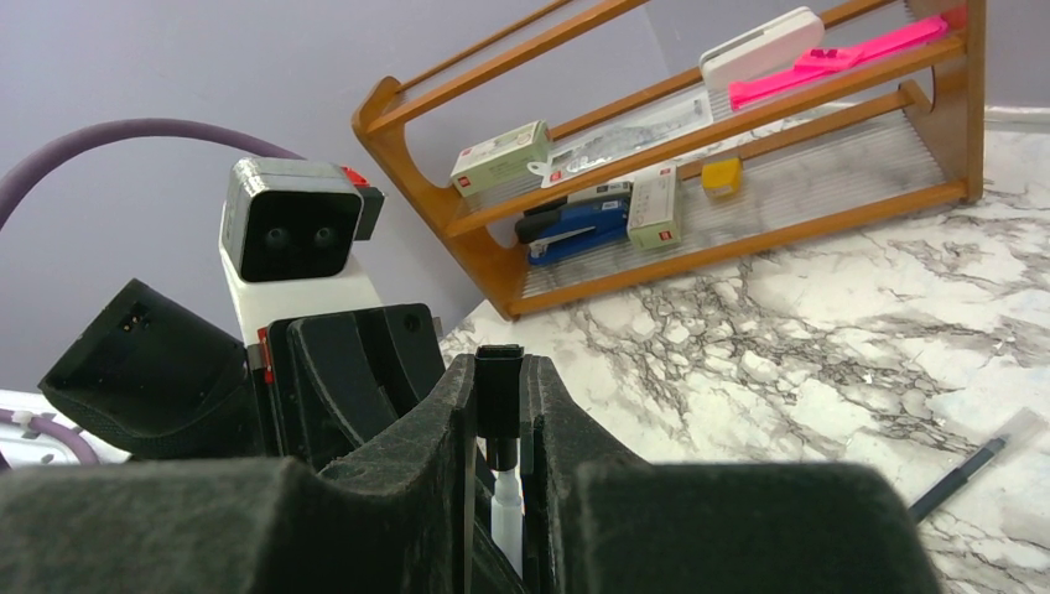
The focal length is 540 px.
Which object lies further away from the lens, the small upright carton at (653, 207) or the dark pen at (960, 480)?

small upright carton

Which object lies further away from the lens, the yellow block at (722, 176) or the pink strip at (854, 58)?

yellow block

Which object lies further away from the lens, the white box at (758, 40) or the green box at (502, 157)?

green box

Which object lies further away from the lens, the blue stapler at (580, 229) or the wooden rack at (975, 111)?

blue stapler

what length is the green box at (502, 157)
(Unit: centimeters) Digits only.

12.2

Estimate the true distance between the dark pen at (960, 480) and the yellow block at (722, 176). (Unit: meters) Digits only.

0.394

